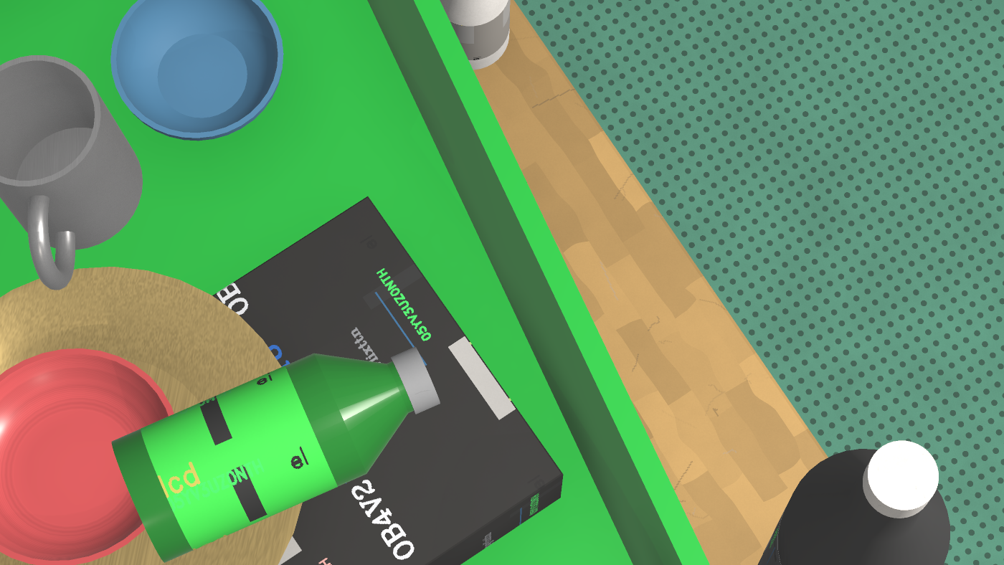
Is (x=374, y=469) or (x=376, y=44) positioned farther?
(x=376, y=44)

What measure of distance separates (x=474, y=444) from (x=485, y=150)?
6.38 inches

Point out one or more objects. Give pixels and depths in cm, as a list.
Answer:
- bottle [865,512]: 121.4 cm

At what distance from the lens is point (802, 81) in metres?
2.31

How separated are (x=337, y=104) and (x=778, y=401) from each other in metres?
0.29

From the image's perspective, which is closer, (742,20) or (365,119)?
(365,119)

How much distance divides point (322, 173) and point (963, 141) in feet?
2.94

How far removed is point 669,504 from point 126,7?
0.46m

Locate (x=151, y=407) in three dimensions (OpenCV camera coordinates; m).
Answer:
(-0.174, 0.062, 1.399)

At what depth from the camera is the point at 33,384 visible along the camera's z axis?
55.57 inches

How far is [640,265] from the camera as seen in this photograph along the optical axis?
152.3 cm

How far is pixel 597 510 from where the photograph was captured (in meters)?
1.48

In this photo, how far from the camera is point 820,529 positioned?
1265mm

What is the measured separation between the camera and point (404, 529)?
4.655 ft

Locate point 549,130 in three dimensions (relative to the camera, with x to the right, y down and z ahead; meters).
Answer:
(0.026, -0.083, 1.545)

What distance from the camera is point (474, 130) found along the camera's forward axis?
53.91 inches

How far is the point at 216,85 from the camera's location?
60.78 inches

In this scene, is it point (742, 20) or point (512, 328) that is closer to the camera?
point (512, 328)
